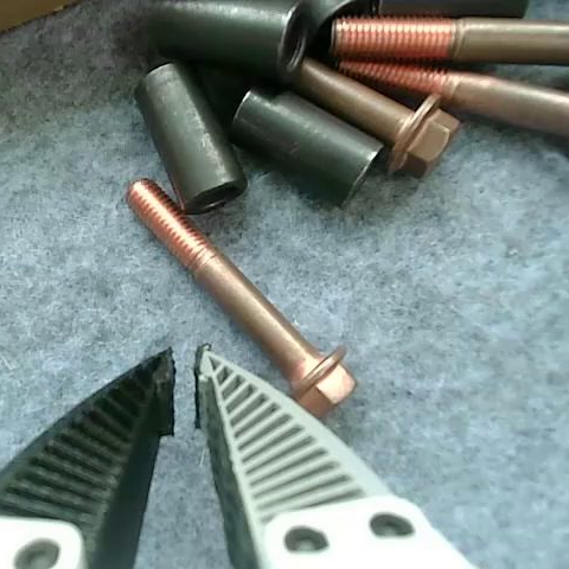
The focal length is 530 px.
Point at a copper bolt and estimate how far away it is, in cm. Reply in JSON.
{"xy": [535, 107], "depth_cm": 12.3}
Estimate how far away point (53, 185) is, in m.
0.150
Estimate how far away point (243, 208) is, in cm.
14.0
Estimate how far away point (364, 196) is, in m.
0.135
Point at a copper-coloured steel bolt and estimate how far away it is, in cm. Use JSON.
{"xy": [319, 378], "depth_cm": 11.8}
